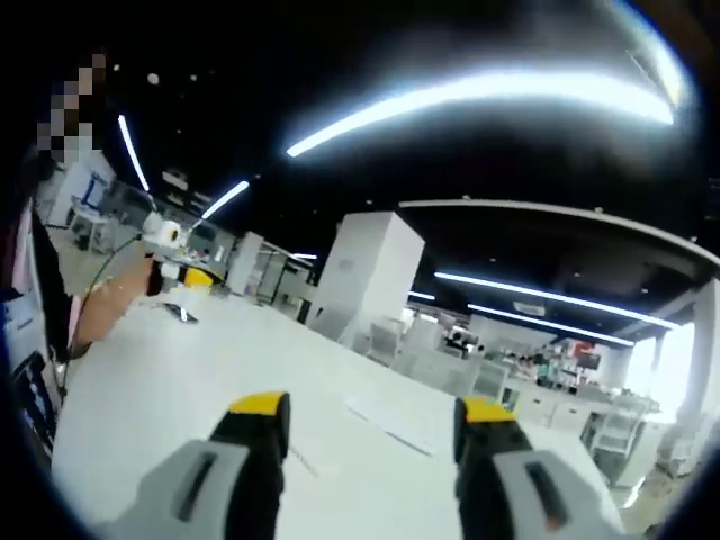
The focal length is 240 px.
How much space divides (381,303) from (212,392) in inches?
130.00

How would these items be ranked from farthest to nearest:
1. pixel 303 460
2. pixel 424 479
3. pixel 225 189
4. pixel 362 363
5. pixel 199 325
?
pixel 225 189 > pixel 362 363 > pixel 199 325 > pixel 424 479 > pixel 303 460

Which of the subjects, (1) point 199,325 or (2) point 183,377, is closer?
(2) point 183,377

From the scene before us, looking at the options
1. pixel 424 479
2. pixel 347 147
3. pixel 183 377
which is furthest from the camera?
pixel 347 147

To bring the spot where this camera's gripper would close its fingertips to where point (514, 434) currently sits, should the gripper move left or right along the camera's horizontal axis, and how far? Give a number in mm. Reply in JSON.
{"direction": "right", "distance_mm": 40}

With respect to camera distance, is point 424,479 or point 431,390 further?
point 431,390

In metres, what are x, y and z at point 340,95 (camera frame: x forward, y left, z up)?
(1.754, 0.297, 1.948)

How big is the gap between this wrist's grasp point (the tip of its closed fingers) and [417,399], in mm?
735

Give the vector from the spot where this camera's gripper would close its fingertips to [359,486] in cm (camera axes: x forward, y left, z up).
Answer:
(10.9, 2.5, -20.9)

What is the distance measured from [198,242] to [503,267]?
23.992ft

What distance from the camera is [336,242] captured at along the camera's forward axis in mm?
4073

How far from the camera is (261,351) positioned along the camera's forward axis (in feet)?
2.316

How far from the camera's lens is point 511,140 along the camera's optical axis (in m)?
1.561

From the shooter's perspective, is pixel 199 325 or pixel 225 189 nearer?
pixel 199 325

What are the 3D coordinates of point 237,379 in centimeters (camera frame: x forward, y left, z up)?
(42.9, 28.6, -19.5)

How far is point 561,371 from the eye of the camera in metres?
3.637

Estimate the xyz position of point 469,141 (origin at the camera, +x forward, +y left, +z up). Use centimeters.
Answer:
(182.6, -97.2, 145.2)

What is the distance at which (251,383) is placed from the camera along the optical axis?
44.4 centimetres

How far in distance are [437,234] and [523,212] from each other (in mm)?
1643

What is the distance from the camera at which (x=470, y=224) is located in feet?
10.334

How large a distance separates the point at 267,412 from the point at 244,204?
20.112 feet

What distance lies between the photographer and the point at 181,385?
284 mm

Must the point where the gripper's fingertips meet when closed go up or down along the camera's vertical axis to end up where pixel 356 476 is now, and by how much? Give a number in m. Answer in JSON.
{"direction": "down", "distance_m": 0.210}

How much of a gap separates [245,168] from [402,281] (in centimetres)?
353.7

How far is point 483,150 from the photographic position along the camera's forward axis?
185.4 centimetres

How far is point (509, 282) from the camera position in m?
4.232

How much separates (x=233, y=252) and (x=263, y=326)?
6.097 m
